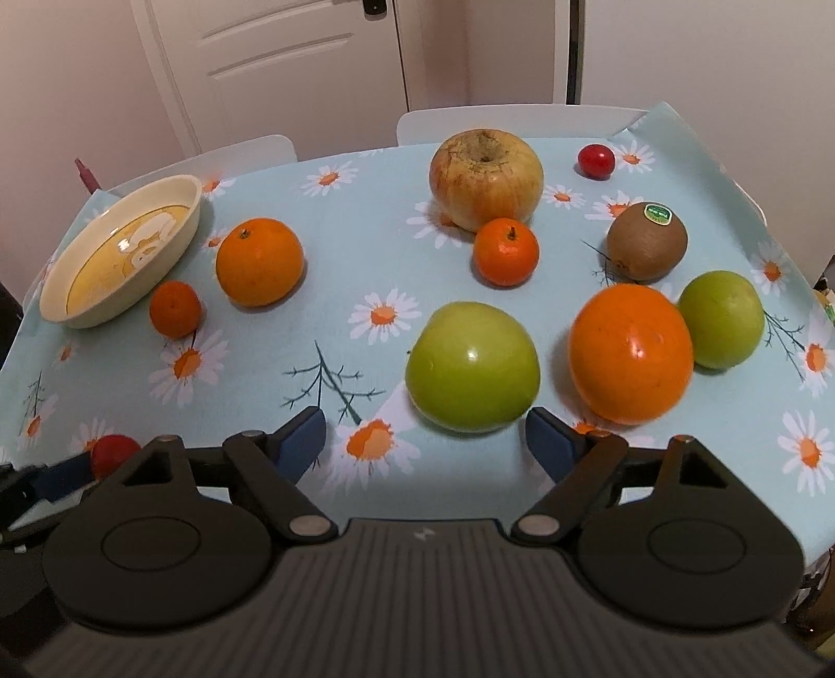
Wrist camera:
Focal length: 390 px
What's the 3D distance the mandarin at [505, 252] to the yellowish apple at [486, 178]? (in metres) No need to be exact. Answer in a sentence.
distance from the mandarin at [505, 252] to the yellowish apple at [486, 178] is roughly 0.05 m
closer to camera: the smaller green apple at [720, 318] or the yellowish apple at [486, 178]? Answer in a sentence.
Between the smaller green apple at [720, 318] and the yellowish apple at [486, 178], the one more in the foreground is the smaller green apple.
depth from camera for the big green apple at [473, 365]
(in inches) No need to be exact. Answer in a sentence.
In this image, the depth of the big green apple at [473, 365] is roughly 6 in.
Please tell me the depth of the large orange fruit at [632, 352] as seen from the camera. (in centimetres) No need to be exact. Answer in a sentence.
The range from the camera to the large orange fruit at [632, 352] is 14 cm.
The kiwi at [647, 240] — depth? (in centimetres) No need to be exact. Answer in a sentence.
Along the camera's viewing axis, the kiwi at [647, 240] is 20 cm out.
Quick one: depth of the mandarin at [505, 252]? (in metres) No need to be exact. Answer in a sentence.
The range from the camera to the mandarin at [505, 252] is 0.21 m.
